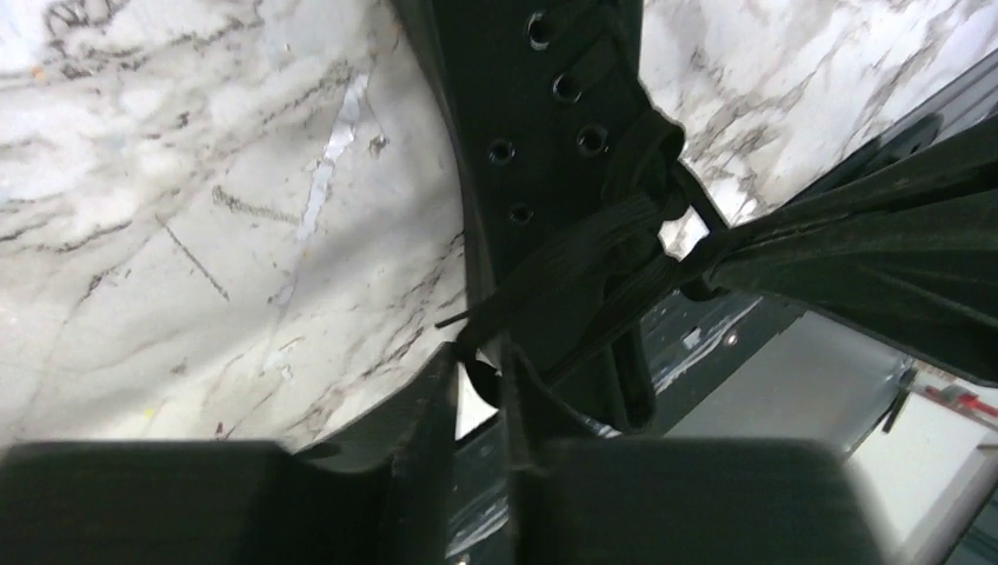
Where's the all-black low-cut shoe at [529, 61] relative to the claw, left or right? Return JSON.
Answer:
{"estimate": "right"}
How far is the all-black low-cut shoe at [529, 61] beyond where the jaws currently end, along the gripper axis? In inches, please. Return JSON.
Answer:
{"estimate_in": 2.1}
